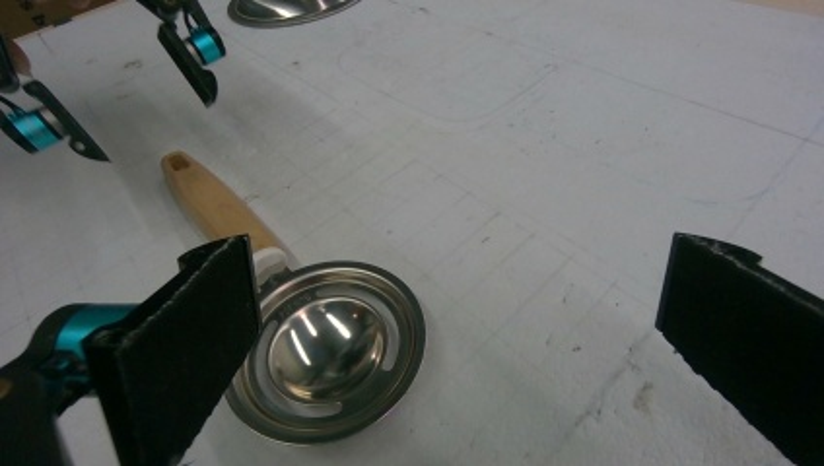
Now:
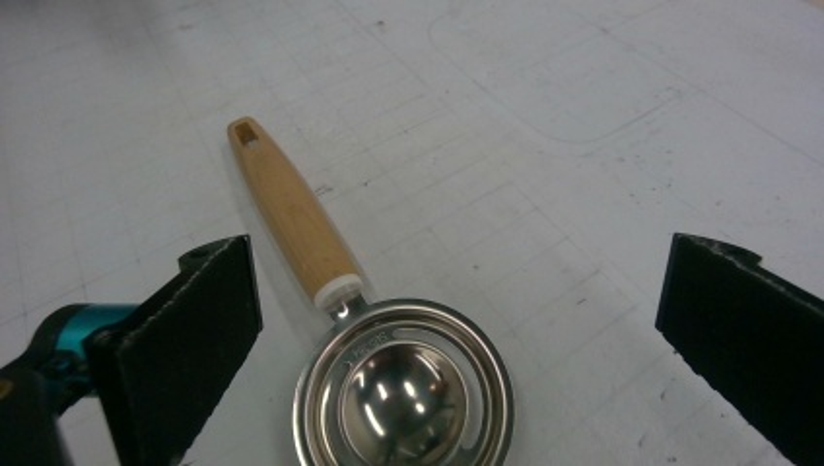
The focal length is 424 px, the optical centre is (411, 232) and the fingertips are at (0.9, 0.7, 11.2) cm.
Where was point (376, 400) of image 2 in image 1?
[304, 342]
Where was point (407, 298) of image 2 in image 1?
[327, 261]
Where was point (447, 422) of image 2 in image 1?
[367, 352]
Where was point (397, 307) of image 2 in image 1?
[319, 272]
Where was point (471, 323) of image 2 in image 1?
[386, 273]
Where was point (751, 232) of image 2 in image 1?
[627, 159]
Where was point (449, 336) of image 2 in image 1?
[368, 287]
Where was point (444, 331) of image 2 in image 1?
[362, 283]
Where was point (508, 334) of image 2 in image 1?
[421, 279]
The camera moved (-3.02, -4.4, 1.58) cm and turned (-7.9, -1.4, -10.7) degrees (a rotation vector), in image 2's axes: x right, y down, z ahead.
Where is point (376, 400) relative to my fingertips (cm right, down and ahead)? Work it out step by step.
In image 1: (304, 342)
Lens distortion: small
Without the rotation = (304, 342) rotated by (7.9, 1.4, 10.7) degrees = (305, 261)
Parallax in y = 261 - 400 = -139 px
Pixels from centre = 261 - 232 = 29 px
Depth = (focal length * move down - pixels from centre * move ahead) / parallax = (424 * (-4.4) - 29 * 1.58) / (-139) = (-1865.6 - 45.82) / (-139) = -1911.42 / (-139) = 13.8 cm
Right of the camera = (x - centre x) * depth / focal length = (376 - 411) * 13.8 / 424 = -1.1 cm
Down from the camera = (y - centre y) * depth / focal length = (400 - 232) * 13.8 / 424 = 5.5 cm
From the fingertips = (right, down, depth) - fingertips = (-1.1, 5.5, 13.8) - (0.9, 0.7, 11.2) = (-2.0, 4.8, 2.6) cm
If I closed now, would that point be between the fingertips? no
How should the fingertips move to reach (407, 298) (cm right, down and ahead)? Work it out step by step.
In image 1: (327, 261)
Lens distortion: small
Without the rotation = (327, 261) rotated by (7.9, 1.4, 10.7) degrees = (339, 188)
Parallax in y = 188 - 298 = -110 px
Pixels from centre = 188 - 232 = -44 px
Depth = (focal length * move down - pixels from centre * move ahead) / parallax = (424 * (-4.4) - (-44) * 1.58) / (-110) = (-1865.6 - (-69.52)) / (-110) = -1796.08 / (-110) = 16.3 cm
Right of the camera = (x - centre x) * depth / focal length = (407 - 411) * 16.3 / 424 = -0.2 cm
Down from the camera = (y - centre y) * depth / focal length = (298 - 232) * 16.3 / 424 = 2.5 cm
From the fingertips = (right, down, depth) - fingertips = (-0.2, 2.5, 16.3) - (0.9, 0.7, 11.2) = (-1.1, 1.8, 5.1) cm
If I closed now, would that point be between the fingertips? no
